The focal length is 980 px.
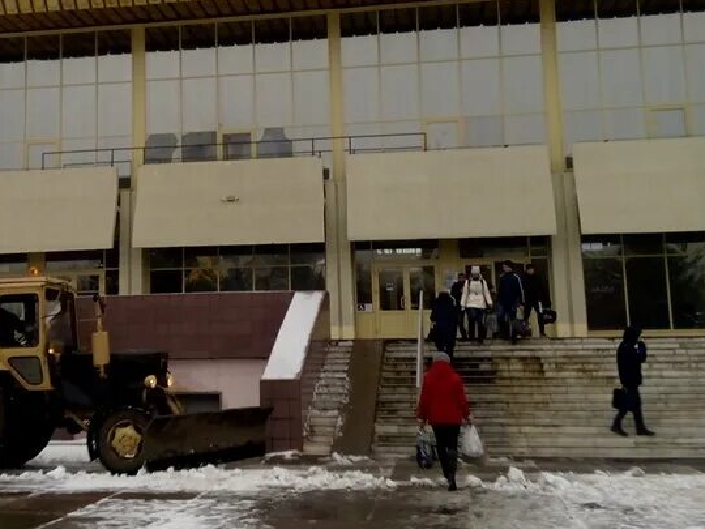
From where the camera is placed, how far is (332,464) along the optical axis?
42.3ft

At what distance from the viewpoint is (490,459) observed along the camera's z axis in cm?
1379

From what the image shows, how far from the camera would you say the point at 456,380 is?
11.1 m

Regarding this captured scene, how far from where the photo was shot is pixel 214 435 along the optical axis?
12.2 metres

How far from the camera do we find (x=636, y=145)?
25.1 meters

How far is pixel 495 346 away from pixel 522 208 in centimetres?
679

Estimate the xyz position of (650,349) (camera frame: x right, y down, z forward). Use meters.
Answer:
(5.51, 1.54, 19.10)

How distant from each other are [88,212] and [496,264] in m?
10.9

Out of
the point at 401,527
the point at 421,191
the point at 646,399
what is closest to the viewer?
the point at 401,527

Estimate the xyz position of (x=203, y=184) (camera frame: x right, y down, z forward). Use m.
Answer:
(-3.95, -2.10, 25.67)

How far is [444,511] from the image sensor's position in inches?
371

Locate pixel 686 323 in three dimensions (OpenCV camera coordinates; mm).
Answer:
(8175, 1400, 25344)

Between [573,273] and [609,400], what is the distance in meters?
9.43

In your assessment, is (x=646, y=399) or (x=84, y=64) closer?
(x=646, y=399)

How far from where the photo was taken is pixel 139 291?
26.1 meters

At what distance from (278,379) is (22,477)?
13.3ft

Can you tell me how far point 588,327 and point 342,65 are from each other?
369 inches

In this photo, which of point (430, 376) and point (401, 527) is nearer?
point (401, 527)

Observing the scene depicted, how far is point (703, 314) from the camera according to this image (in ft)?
83.0

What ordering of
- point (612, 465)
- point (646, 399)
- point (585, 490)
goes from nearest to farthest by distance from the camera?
point (585, 490)
point (612, 465)
point (646, 399)

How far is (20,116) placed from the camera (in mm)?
27029

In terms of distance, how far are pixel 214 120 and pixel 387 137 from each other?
15.5 ft

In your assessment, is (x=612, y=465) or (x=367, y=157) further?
(x=367, y=157)
